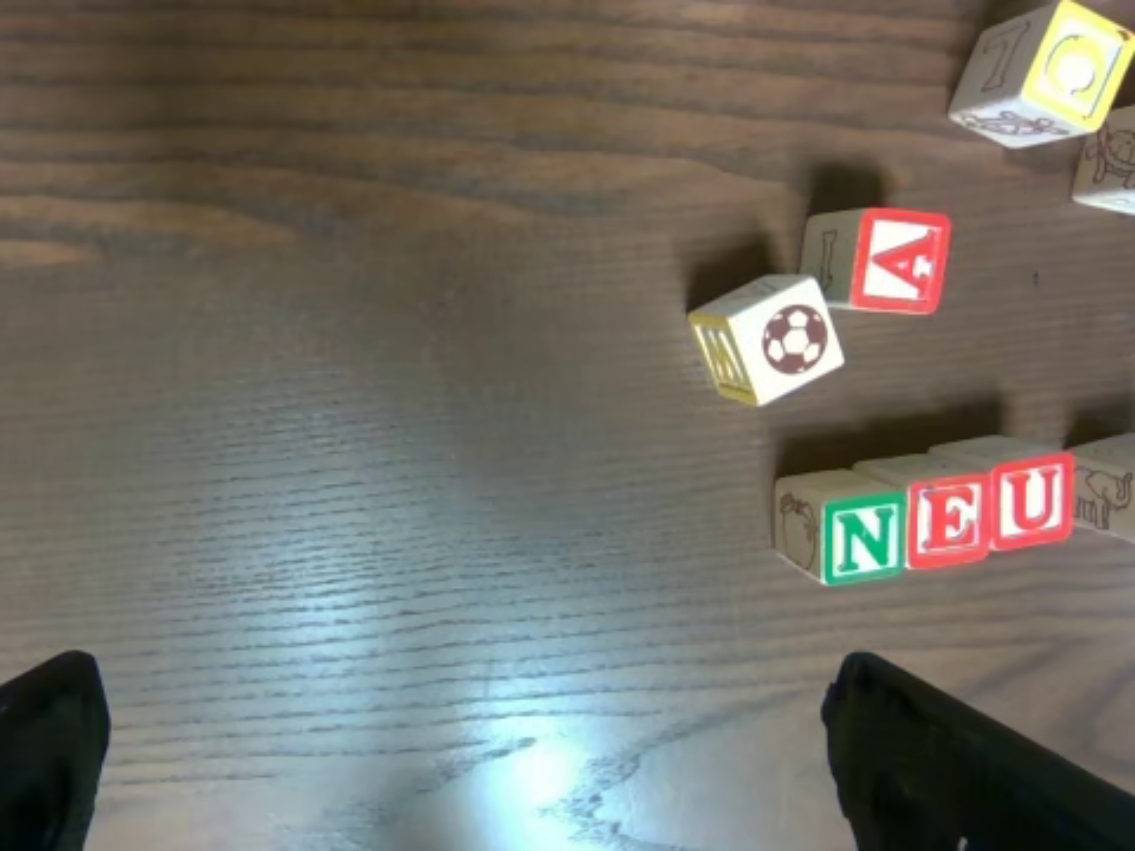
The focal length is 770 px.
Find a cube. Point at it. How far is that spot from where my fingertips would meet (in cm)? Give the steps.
Where the fingertips would meet: pixel (451, 698), depth ≈ 9.5 cm
Cube: pixel (1051, 60), depth ≈ 22.6 cm
Forward = object depth - fingertip depth = 22.6 - 9.5 = 13.1 cm
Right of the fingertips ≈ 17.7 cm
Down from the fingertips ≈ -14.3 cm
Total distance = √(forward² + right² + down²) = √(13.1² + 17.7² + (-14.3)²) = 26.3 cm
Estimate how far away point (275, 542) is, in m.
0.25
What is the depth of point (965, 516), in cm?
25.1
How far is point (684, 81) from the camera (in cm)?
24.3
